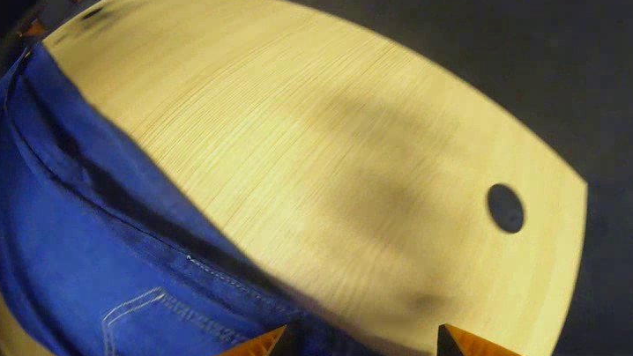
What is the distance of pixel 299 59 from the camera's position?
27.6cm

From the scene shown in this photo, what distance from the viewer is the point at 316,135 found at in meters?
0.238

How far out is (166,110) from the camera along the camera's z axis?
0.233 meters

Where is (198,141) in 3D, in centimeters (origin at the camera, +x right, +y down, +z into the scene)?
(-9.9, -3.7, 22.3)

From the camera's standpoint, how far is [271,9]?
0.321 m

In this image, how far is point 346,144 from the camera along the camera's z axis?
0.780 feet

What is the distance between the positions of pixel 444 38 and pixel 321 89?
0.549ft

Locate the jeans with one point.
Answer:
(87, 262)

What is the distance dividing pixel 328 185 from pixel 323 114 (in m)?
0.076

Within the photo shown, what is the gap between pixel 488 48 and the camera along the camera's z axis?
0.802ft

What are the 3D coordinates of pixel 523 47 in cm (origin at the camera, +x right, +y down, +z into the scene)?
(20.7, -17.3, 21.1)

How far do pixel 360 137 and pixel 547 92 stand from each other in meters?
0.237

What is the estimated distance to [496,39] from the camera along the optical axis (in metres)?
0.227

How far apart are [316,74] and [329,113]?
5.8 cm

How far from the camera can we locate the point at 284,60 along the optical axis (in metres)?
0.273
